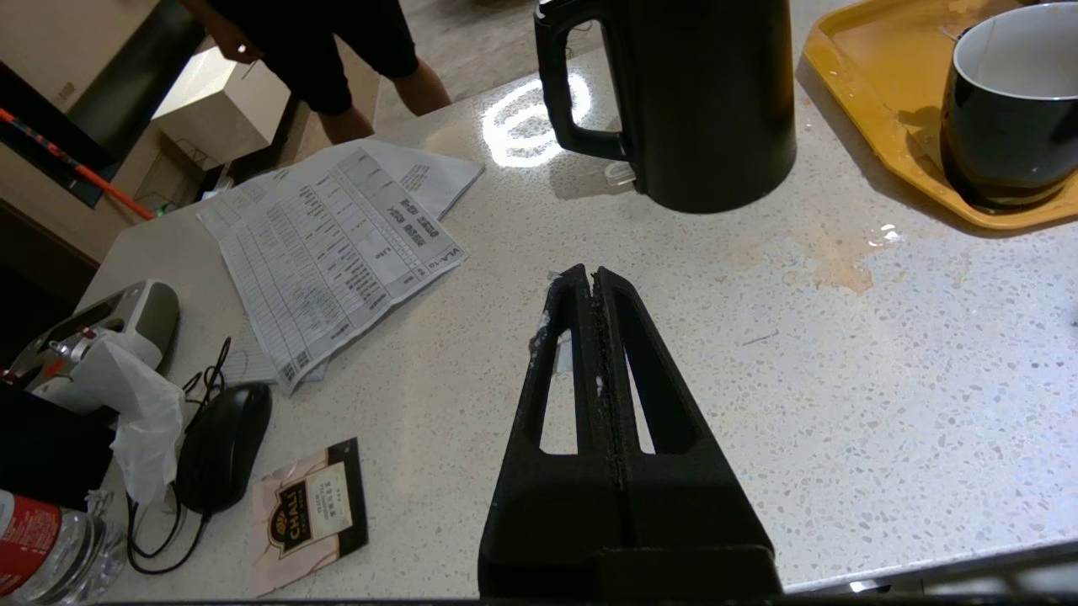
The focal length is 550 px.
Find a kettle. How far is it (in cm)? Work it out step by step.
Pixel: (707, 101)
Edge pixels: (546, 107), (794, 107)
Size in the image = 794 - 546 = 248 px
Physical size ~ 18.8 cm
Distance from the camera = focal length * physical size / size in the image = 550 * 18.8 / 248 = 41.7 cm
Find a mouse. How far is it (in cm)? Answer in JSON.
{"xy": [223, 447], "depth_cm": 45.3}
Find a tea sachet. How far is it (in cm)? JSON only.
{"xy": [307, 514], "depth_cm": 41.7}
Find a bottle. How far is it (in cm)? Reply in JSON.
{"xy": [42, 547], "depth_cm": 40.9}
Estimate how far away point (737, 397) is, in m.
0.36
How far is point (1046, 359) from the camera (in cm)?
31.2
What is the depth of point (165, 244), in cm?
72.3
